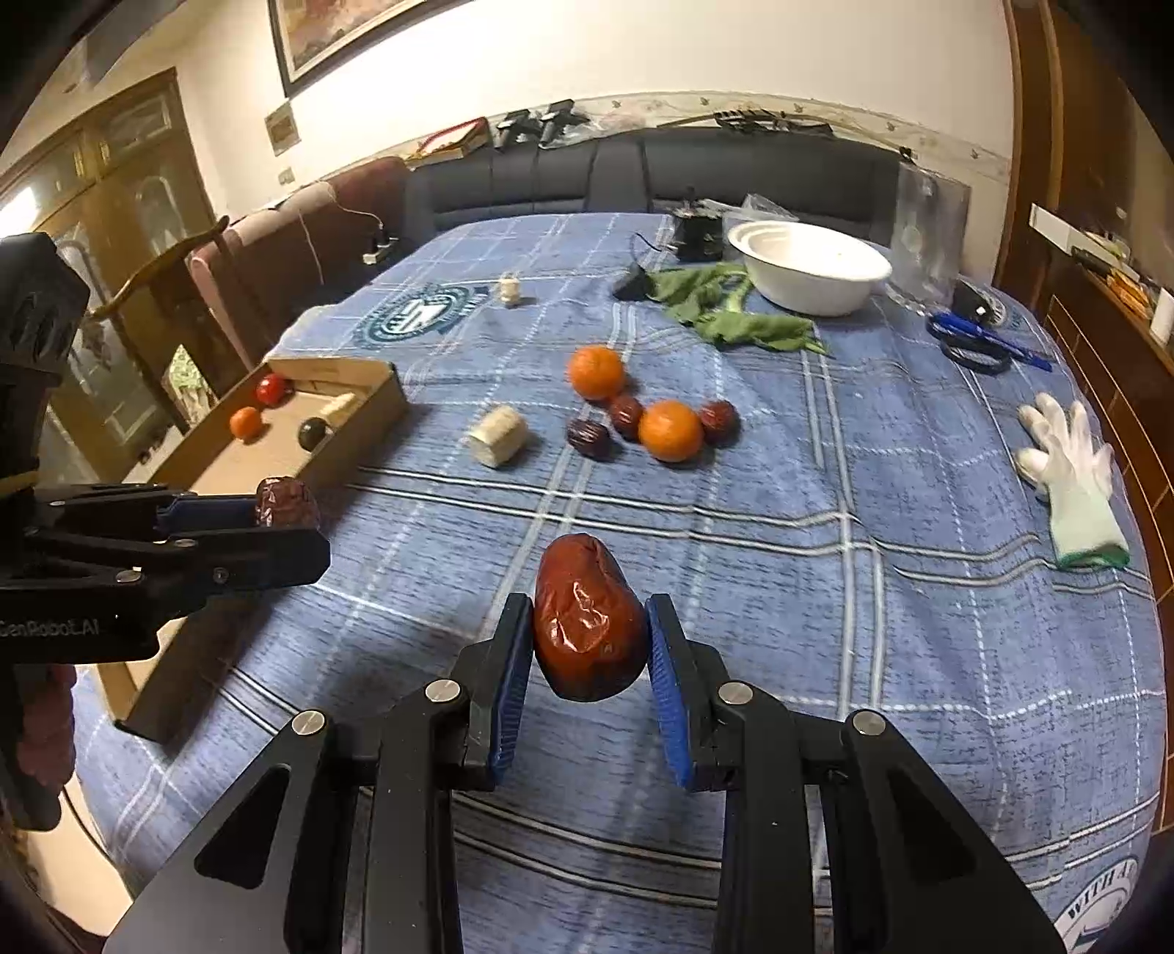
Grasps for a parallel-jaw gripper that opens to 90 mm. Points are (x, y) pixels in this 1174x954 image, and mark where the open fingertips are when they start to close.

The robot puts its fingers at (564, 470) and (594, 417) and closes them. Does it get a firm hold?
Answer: Yes

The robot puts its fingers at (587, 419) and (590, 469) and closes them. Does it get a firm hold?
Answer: Yes

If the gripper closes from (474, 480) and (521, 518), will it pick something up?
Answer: No

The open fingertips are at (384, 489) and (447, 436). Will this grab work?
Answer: No

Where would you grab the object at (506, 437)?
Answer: [[456, 489], [547, 408]]

